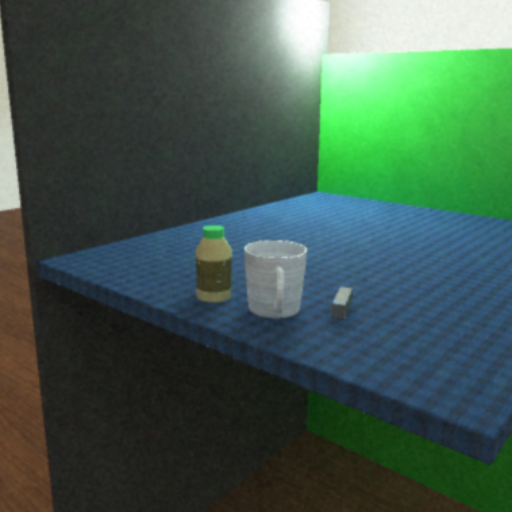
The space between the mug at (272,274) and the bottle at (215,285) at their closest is 30 millimetres.
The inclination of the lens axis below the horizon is 17 degrees.
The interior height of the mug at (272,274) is 84 millimetres.
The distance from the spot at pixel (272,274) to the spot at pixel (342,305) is 104 millimetres.
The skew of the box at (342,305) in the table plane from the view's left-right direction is 72 degrees.
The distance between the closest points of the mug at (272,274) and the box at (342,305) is 44 millimetres.
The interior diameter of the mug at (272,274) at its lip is 82 millimetres.
